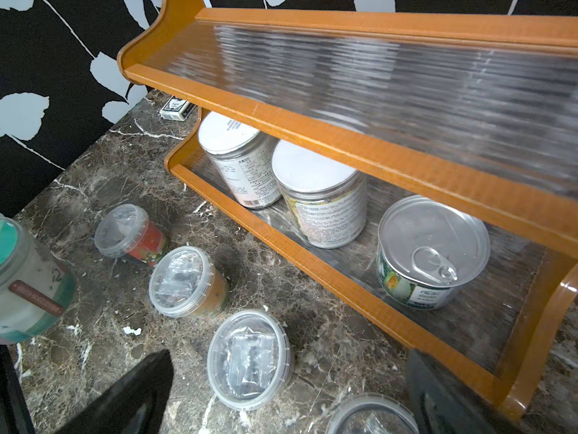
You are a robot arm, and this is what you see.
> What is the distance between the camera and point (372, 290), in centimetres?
Somewhere near 25.2 cm.
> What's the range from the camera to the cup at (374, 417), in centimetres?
The camera is 15.7 cm from the cup at (374, 417).
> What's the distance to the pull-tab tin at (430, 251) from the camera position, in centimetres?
Estimated at 18.4 cm.
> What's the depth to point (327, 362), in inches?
9.2 in or so.
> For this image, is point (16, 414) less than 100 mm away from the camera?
no
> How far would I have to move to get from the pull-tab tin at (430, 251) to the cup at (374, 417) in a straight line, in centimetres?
11.3 cm or so.
